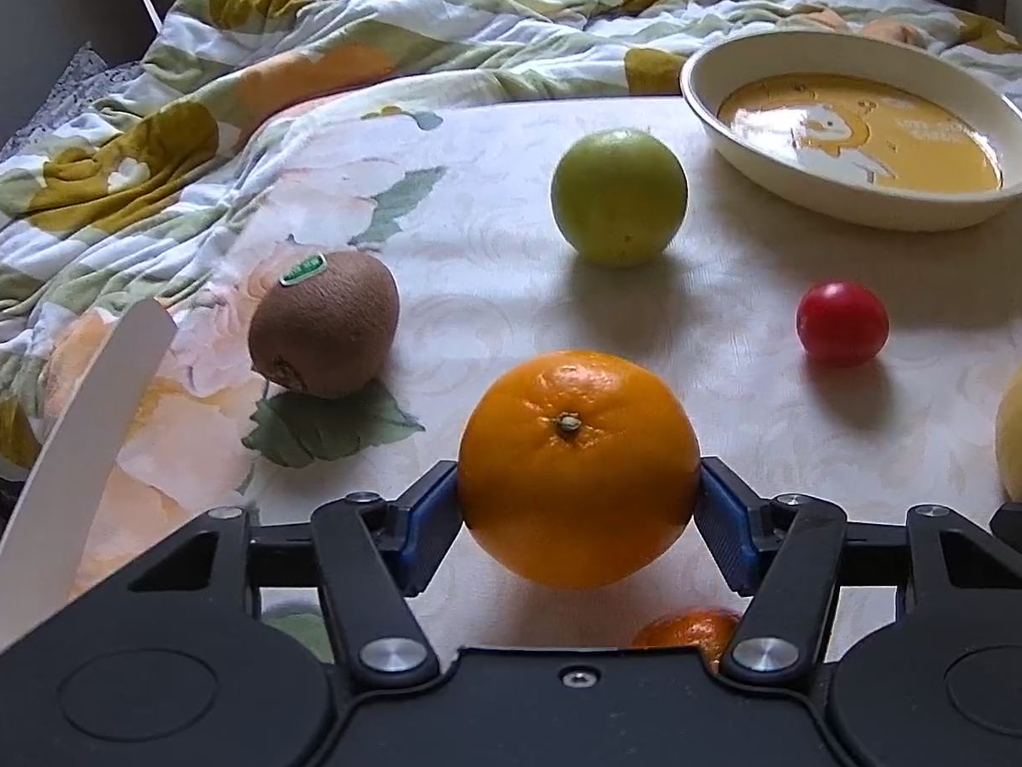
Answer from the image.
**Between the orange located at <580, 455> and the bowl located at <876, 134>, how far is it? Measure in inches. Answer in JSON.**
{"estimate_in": 11.0}

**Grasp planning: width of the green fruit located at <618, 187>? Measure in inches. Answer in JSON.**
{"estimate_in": 2.0}

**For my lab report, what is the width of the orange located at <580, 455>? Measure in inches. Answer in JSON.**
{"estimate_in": 2.0}

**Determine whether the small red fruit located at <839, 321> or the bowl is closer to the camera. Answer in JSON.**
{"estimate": "small red fruit"}

